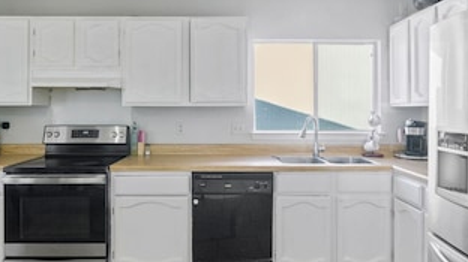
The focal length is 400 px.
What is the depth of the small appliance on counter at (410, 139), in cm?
335.2
